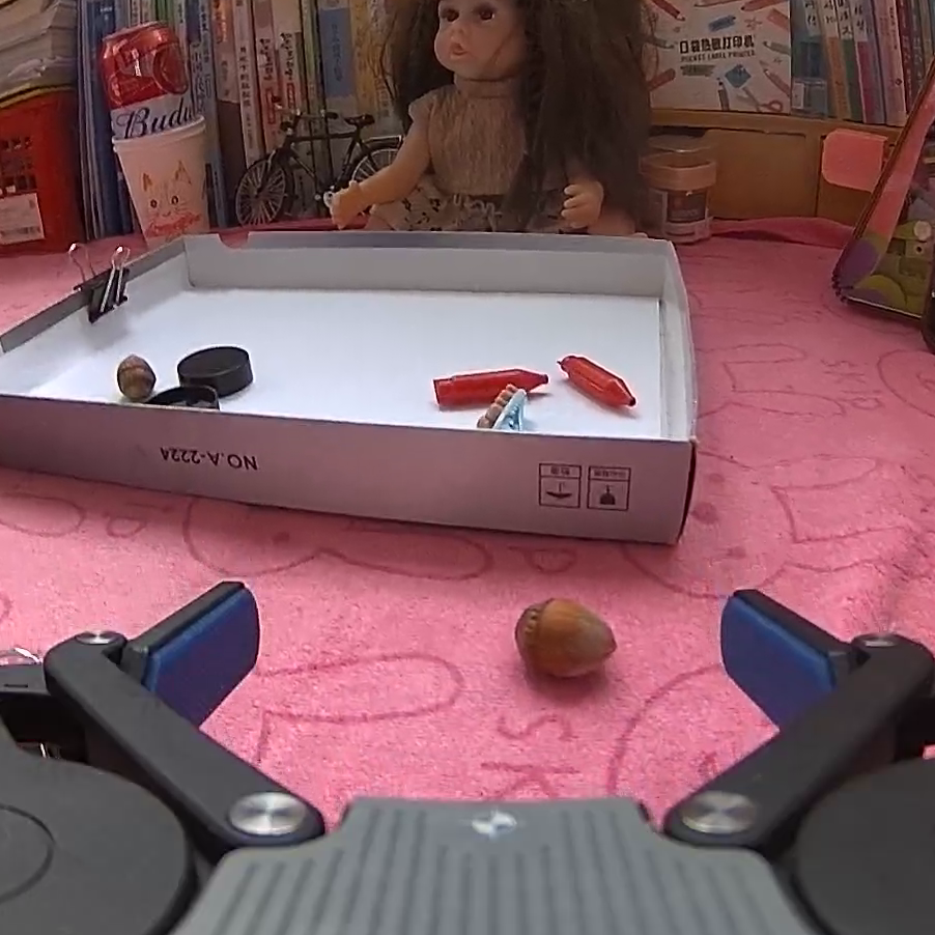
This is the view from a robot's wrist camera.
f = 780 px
1. When pixel columns are numbered from the left, which object has the smaller column index, the rough tan cap at pixel column 566, row 639 or the shallow grey cardboard box lid? Return JSON.
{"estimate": "the shallow grey cardboard box lid"}
2. In a mirrored, selfie-style preview of this shot, which way from the shallow grey cardboard box lid is the rough tan cap at pixel column 566, row 639: right or left? Return JSON.
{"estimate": "left"}
